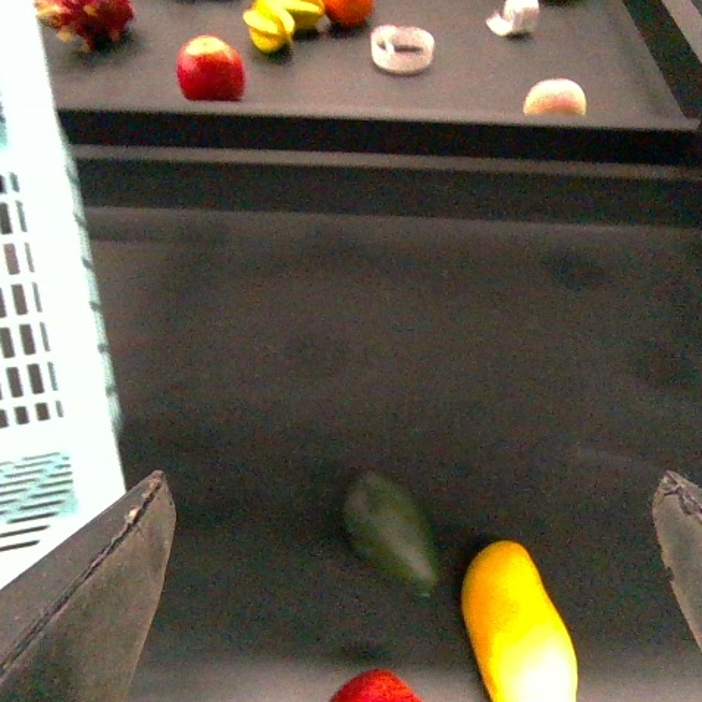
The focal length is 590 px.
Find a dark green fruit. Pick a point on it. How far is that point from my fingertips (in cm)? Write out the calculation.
Where the fingertips would meet: pixel (400, 488), depth ~ 10.0 cm
Dark green fruit: pixel (394, 530), depth ~ 42.2 cm
Forward = object depth - fingertip depth = 42.2 - 10.0 = 32.2 cm
Right of the fingertips ~ 2.1 cm
Down from the fingertips ~ 10.3 cm
Straight-line distance = sqrt(forward**2 + right**2 + down**2) = sqrt(32.2**2 + 2.1**2 + 10.3**2) = 33.9 cm
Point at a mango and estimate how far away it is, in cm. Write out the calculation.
Position in the image: (519, 627)
Edges: (471, 642), (559, 614)
Size in the image = sqrt((559 - 471)**2 + (642 - 614)**2) = 92 px
Real size ~ 6.1 cm
Depth = focal length * real size / size in the image = 590 * 6.1 / 92 = 39.1 cm
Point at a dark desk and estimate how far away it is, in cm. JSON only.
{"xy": [472, 335], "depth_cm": 58.0}
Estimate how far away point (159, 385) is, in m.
0.542
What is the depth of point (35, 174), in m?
0.225
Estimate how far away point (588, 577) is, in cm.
43.0
